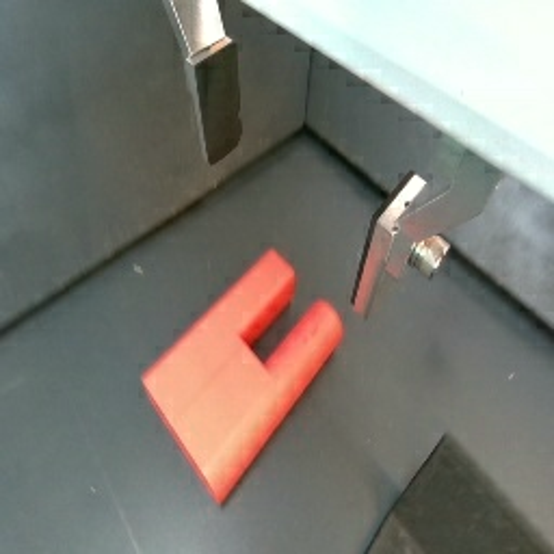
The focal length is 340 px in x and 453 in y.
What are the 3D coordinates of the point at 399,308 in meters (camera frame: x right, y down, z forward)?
(0.090, 0.016, 0.235)

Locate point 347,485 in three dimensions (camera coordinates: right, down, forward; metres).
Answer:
(0.041, 0.084, 0.179)

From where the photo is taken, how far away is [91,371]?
203 mm

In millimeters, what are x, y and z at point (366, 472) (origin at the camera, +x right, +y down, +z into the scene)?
(52, 80, 183)

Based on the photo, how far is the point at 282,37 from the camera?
30.0 cm

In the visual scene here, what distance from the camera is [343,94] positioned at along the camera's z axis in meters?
0.302

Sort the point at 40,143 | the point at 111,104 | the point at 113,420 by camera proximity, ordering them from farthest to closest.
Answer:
the point at 111,104 > the point at 40,143 > the point at 113,420

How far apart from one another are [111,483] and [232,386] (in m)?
0.073

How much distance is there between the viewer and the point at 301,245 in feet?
0.851

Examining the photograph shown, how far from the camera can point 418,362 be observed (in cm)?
21.6

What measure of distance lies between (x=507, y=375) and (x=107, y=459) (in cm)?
24.3

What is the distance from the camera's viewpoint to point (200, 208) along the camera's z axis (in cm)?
27.3

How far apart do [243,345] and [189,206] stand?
0.121 metres

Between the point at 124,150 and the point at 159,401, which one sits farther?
the point at 124,150

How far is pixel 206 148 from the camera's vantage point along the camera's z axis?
6.13 inches

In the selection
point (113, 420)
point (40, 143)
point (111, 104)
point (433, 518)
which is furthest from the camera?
point (111, 104)

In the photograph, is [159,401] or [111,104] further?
[111,104]

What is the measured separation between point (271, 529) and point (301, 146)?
0.242m

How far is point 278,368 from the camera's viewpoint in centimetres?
18.4

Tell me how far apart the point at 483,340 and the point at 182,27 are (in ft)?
0.747

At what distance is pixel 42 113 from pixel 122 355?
0.412ft

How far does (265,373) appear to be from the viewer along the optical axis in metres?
0.182

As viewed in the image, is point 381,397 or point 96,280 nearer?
point 381,397
